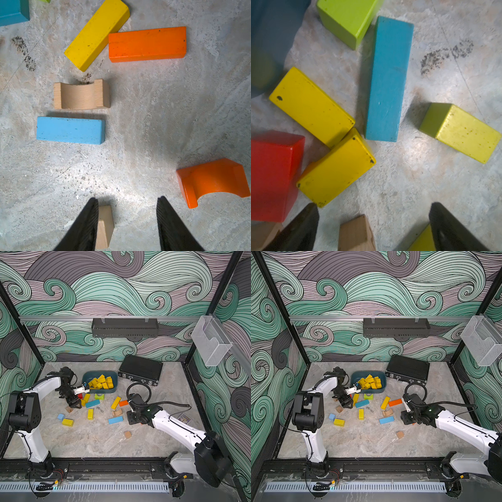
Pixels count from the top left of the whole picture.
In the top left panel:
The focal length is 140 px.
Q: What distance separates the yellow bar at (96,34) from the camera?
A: around 17.1 centimetres
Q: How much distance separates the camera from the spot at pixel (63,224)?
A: around 19.1 centimetres
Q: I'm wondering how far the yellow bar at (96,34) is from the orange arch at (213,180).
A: around 20.8 centimetres
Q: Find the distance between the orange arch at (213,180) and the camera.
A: around 15.8 centimetres
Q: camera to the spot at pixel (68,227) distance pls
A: around 19.1 centimetres
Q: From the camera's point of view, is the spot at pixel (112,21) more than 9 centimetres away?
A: yes
